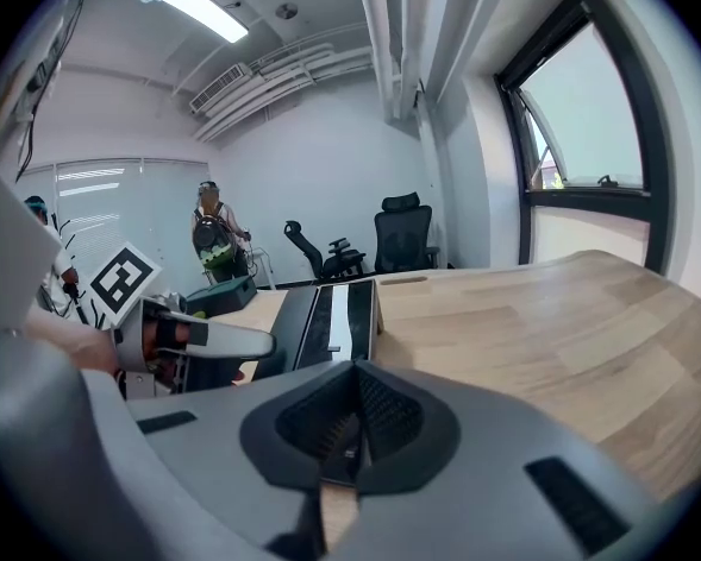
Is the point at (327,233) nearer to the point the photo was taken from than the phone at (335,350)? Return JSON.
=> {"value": false}
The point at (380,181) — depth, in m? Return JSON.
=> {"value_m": 1.921}
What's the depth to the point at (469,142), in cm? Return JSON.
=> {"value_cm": 92.2}
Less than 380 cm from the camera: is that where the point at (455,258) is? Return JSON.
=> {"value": true}
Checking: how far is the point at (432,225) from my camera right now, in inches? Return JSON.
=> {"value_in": 67.0}
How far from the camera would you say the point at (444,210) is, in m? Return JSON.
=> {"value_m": 1.513}
